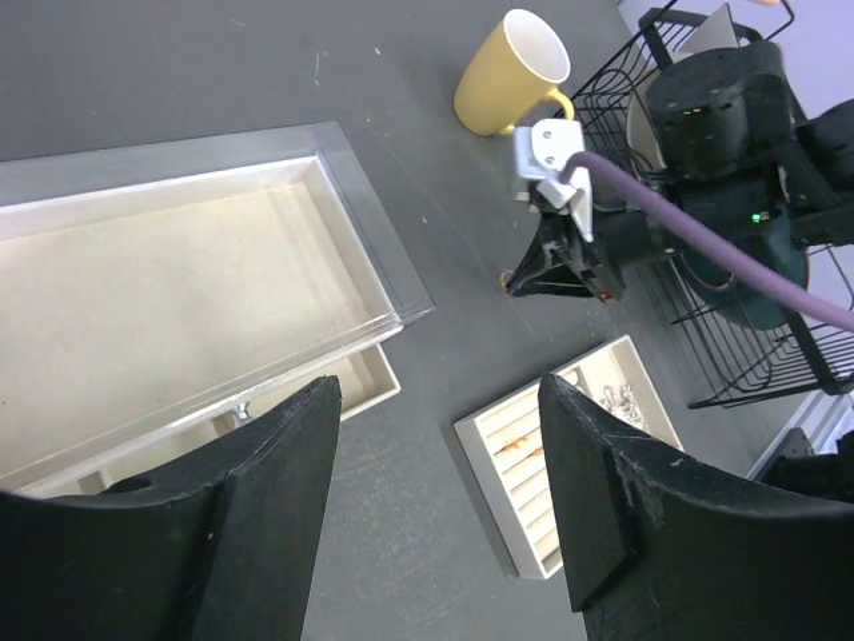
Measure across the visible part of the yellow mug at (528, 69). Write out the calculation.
Physical span ≈ 10.4 cm
Edges: (461, 76), (569, 65)
Apparent span = sqrt((569 - 461)^2 + (76 - 65)^2) = 109 px
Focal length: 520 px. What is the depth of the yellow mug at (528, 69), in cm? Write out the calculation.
Distance = focal length * physical span / apparent span = 520 * 10.4 / 109 = 49.6 cm
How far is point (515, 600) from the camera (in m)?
0.403
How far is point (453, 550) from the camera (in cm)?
38.8
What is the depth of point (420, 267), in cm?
45.9
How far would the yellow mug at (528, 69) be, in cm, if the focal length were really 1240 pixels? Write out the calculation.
Distance = focal length * physical span / apparent span = 1240 * 10.4 / 109 = 118.3 cm
